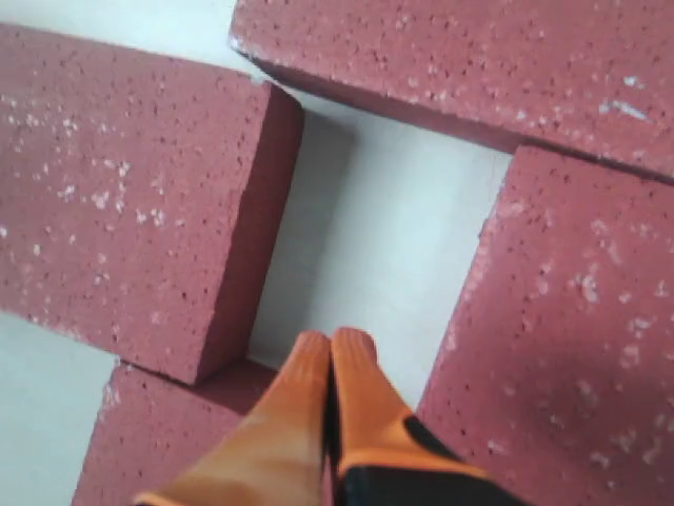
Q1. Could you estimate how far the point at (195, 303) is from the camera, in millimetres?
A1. 193

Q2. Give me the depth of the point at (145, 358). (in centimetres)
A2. 19.8

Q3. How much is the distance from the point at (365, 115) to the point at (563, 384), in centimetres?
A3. 12.8

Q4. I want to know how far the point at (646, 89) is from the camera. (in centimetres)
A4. 15.3

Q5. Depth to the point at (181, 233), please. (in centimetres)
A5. 19.4

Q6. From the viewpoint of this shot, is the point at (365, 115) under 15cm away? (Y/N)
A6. N.

